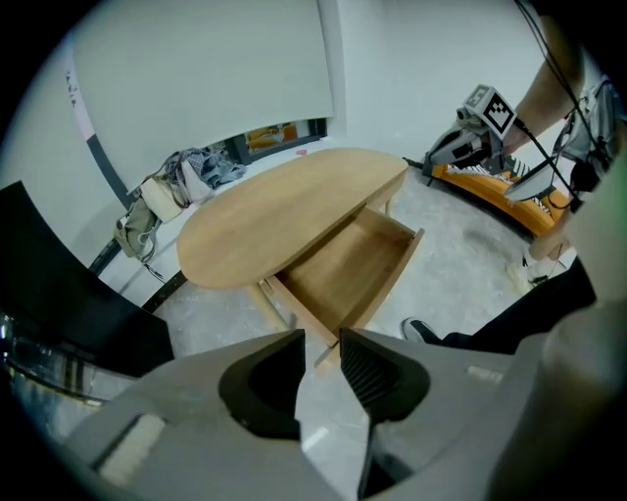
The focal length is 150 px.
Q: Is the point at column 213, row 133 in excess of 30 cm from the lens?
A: Yes
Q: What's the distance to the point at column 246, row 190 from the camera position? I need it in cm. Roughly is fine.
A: Roughly 48 cm
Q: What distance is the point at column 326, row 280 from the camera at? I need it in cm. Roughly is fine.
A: Roughly 34 cm
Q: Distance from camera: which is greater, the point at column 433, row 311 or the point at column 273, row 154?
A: The point at column 273, row 154
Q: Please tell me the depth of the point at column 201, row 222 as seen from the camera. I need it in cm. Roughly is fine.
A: Roughly 38 cm
